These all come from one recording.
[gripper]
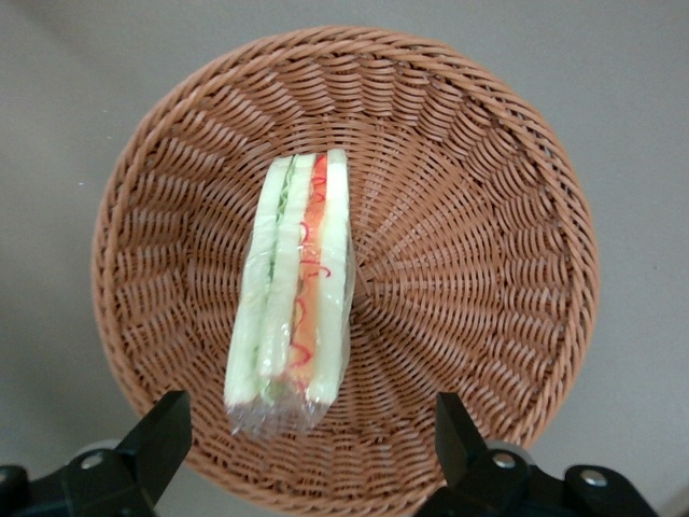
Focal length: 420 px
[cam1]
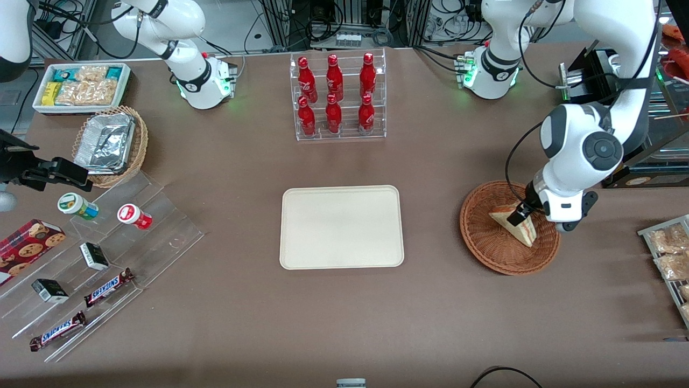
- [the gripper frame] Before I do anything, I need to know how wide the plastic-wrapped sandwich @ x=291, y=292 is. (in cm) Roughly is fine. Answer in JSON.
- {"answer_cm": 5}
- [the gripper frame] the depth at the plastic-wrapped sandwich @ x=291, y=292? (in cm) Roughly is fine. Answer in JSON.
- {"answer_cm": 19}
